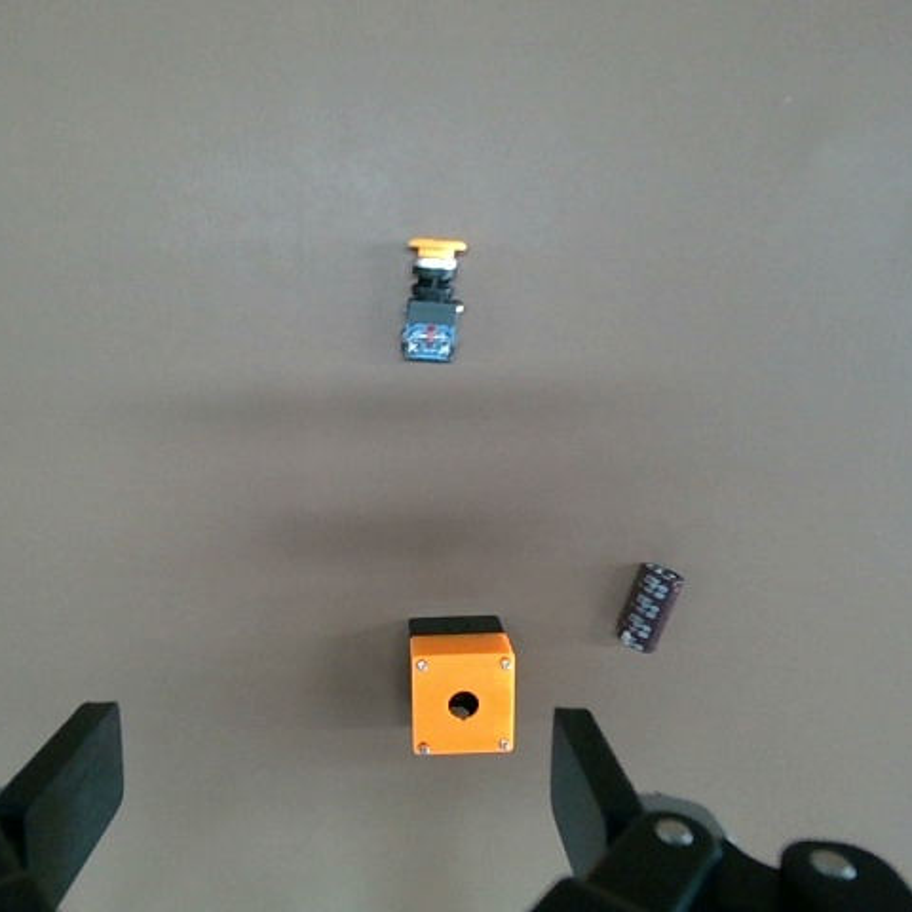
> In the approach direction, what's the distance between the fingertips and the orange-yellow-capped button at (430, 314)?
0.341 m
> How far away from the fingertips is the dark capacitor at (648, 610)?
0.438 m
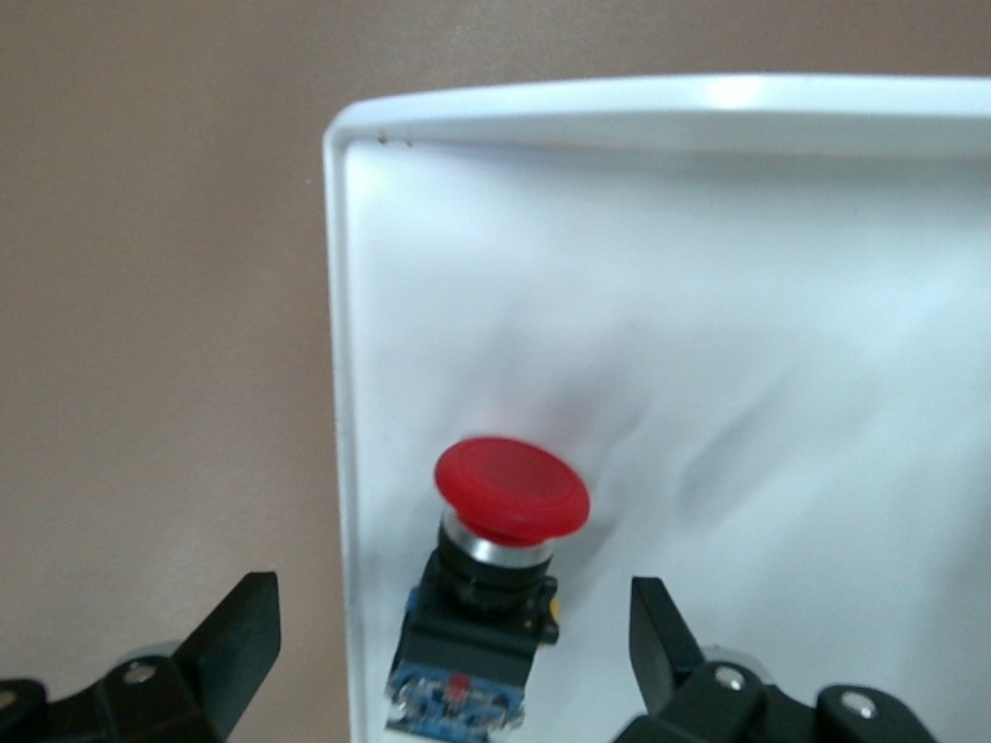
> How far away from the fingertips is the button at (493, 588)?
0.017 m
